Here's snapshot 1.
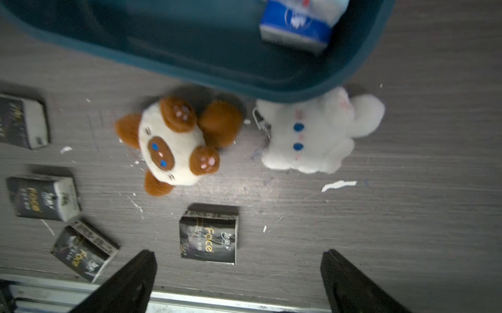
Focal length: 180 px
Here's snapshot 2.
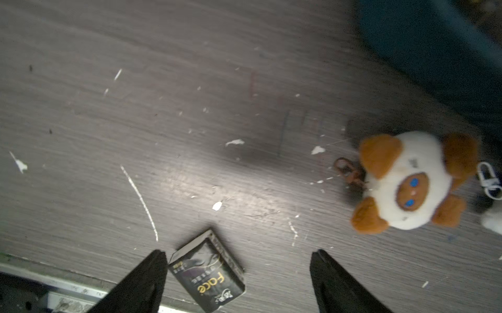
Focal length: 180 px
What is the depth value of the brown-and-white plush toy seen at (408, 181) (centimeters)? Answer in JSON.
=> {"value_cm": 12.2}
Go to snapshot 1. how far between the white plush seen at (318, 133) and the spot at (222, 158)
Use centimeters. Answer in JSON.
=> {"value_cm": 9.9}
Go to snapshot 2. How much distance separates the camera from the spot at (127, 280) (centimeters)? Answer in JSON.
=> {"value_cm": 7.0}
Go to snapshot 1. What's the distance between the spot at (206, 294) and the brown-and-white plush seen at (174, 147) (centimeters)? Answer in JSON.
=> {"value_cm": 20.4}
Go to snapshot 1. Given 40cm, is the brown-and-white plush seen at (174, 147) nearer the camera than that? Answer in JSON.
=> {"value": true}
